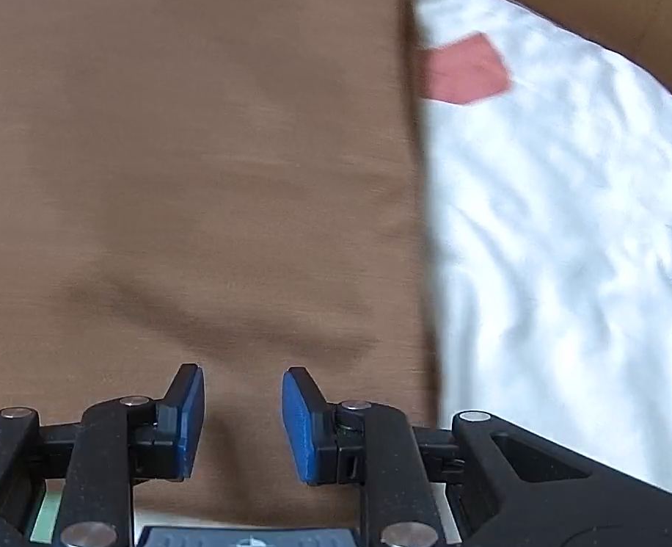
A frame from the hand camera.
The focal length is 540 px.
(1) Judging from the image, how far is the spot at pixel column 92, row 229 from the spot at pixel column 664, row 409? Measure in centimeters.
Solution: Best guess: 25.6 centimeters.
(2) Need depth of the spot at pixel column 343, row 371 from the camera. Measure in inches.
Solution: Roughly 7.5 inches.
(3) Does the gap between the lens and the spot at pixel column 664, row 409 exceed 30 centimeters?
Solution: No.
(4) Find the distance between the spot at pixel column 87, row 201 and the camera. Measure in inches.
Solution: Around 8.1 inches.
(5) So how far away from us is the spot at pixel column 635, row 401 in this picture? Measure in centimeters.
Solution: That's 20.5 centimeters.
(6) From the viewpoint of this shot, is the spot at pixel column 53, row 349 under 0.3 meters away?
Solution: Yes.
